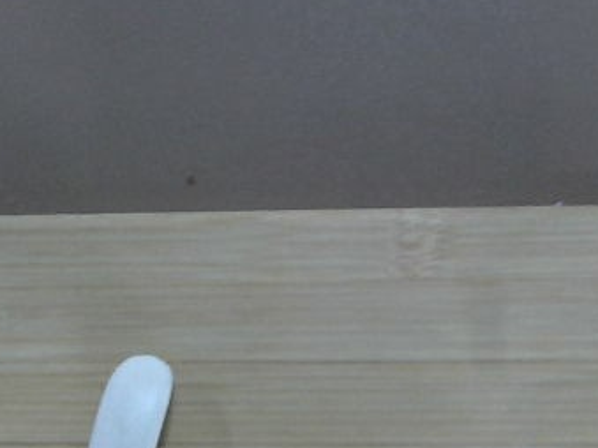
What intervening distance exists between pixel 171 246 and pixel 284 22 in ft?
0.245

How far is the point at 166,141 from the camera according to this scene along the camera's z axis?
0.800 ft

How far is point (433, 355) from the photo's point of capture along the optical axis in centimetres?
22.3

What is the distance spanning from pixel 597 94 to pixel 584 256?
5.0 cm

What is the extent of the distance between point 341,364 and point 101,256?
7.3cm

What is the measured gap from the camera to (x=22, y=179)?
0.246 m

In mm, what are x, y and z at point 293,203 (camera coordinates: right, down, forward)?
(-2, -6, 241)

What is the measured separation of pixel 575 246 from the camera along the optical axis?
0.221 metres

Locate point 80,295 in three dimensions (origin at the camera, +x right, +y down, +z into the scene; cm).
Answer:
(-6.1, 2.0, 23.0)

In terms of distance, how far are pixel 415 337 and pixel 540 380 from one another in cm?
3.5

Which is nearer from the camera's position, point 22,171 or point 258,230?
point 258,230

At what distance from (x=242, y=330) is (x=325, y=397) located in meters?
0.029

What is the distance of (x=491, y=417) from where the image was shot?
0.728 ft

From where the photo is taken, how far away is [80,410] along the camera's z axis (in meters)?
0.230

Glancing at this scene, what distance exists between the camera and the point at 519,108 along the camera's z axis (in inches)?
9.34

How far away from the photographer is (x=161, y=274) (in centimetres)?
22.8

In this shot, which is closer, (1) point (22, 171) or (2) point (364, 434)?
(2) point (364, 434)

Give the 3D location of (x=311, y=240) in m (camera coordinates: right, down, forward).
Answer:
(0.003, 0.005, 0.226)

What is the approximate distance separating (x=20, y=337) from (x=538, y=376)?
14.4 centimetres

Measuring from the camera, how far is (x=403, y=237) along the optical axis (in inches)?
8.81
